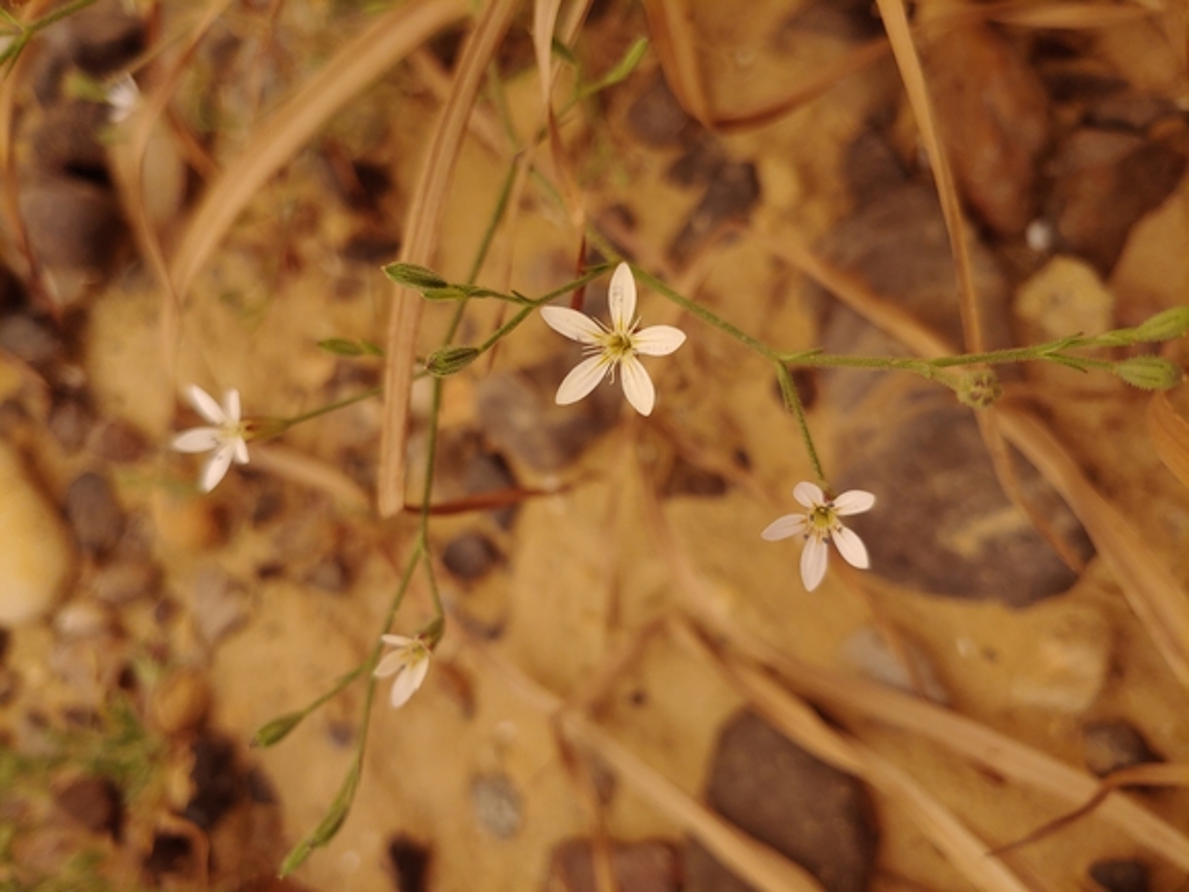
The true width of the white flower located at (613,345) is one centimetre.
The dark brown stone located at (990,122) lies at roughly eleven centimetres from the camera.
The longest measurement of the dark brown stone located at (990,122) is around two centimetres.
